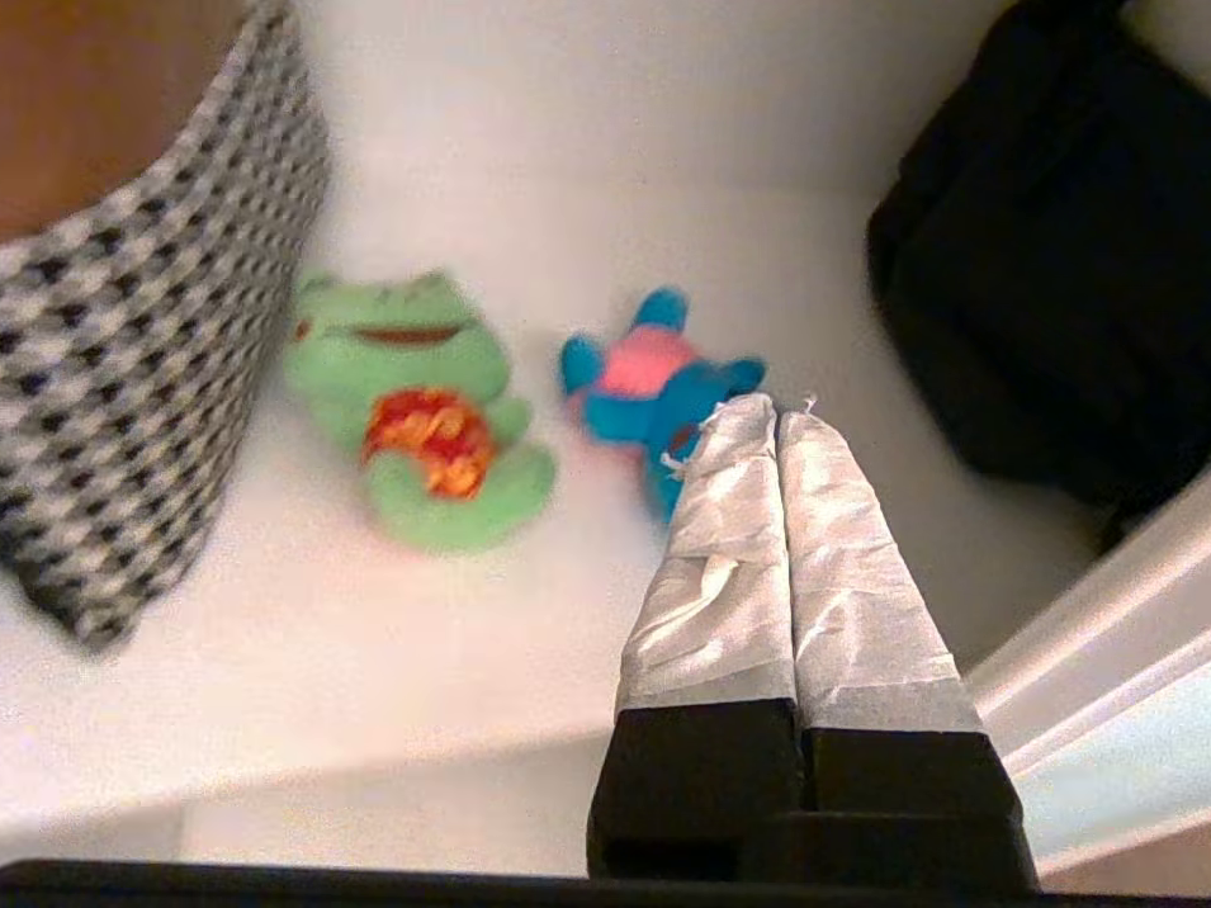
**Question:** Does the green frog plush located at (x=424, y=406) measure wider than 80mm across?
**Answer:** yes

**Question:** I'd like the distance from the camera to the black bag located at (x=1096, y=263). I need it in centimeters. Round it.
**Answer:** 59cm, roughly.

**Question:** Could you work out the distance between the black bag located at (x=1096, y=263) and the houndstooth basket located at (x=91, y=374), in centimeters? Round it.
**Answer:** approx 60cm

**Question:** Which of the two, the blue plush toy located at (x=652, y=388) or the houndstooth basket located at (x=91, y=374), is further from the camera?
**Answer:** Farther: the blue plush toy

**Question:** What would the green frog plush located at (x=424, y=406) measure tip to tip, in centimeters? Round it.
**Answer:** Around 19cm, longest side.

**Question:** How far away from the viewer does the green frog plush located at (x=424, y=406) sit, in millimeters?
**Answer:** About 471mm.

